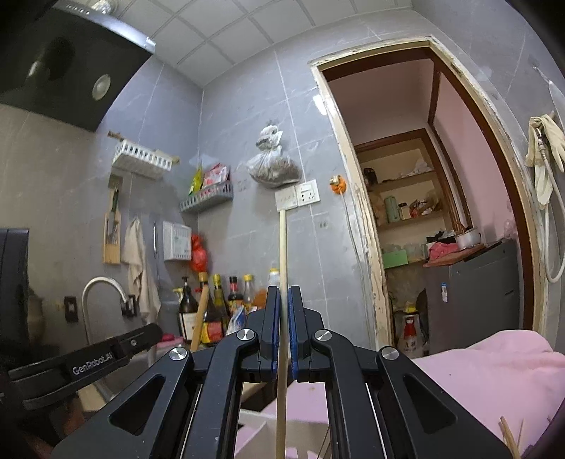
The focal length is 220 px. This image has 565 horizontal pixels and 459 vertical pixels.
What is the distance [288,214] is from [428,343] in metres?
1.403

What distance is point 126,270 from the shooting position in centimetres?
64.5

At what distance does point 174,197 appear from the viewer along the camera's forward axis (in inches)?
36.78

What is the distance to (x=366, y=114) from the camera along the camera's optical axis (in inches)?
69.76

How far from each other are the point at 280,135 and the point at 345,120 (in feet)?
4.796

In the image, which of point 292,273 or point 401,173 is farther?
point 401,173

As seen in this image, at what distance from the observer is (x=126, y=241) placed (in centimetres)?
66.1

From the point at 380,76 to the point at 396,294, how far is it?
1899 millimetres

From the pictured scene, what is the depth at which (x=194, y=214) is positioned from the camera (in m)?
1.027

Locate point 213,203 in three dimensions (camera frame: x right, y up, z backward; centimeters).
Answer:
(-30.5, 14.7, -94.9)

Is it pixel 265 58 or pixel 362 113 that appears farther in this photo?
pixel 362 113

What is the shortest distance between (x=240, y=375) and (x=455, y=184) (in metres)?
2.062

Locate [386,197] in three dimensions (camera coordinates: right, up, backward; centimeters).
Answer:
(100.6, 36.1, -187.4)

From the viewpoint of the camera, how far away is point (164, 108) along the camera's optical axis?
0.919 m

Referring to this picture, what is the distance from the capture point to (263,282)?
82.7 centimetres

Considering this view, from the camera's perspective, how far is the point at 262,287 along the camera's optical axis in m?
0.826
